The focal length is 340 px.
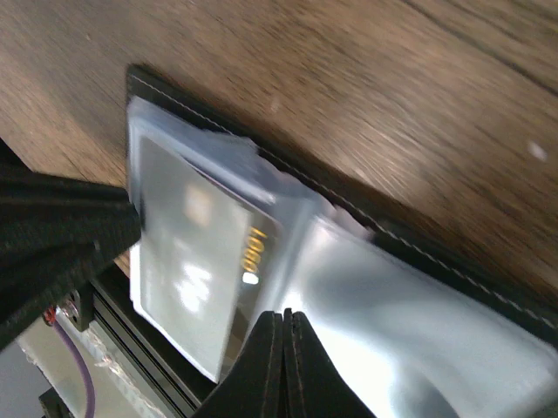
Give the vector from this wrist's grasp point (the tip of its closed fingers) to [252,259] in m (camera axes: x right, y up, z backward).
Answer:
(-0.009, 0.019, -0.007)

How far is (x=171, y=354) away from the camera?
8.39 inches

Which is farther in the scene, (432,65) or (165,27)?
(165,27)

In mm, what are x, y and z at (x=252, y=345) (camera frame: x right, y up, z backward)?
(-5, -29, -72)

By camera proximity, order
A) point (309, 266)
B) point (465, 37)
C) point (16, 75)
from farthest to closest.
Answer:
point (16, 75) → point (309, 266) → point (465, 37)

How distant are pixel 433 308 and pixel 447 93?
0.048 meters

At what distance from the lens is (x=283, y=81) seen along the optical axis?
0.281 feet

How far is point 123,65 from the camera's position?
0.122 metres

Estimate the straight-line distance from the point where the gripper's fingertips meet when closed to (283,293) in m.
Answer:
0.012

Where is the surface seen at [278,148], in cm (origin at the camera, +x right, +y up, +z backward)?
(0.0, 1.7, -9.5)

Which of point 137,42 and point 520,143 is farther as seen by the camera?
point 137,42

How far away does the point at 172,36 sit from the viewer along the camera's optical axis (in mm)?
102

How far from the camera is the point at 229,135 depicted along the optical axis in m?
0.102

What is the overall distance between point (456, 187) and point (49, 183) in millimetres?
113

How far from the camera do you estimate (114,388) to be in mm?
313

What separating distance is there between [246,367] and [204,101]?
0.254 ft

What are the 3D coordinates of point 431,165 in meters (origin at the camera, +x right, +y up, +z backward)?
(0.033, 0.009, -0.072)

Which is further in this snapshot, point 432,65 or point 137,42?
point 137,42

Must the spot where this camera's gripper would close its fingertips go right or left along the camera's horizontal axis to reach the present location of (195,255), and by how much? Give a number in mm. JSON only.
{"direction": "left", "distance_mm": 29}

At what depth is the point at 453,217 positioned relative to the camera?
7.4 cm

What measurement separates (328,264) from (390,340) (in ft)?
0.084

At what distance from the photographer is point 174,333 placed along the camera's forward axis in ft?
0.466

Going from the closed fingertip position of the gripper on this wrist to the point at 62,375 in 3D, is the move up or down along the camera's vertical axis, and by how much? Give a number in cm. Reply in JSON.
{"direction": "down", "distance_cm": 21.3}

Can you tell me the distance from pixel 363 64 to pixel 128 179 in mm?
87

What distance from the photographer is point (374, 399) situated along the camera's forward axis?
0.101 metres

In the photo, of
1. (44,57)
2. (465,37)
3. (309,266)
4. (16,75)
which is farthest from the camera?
(16,75)
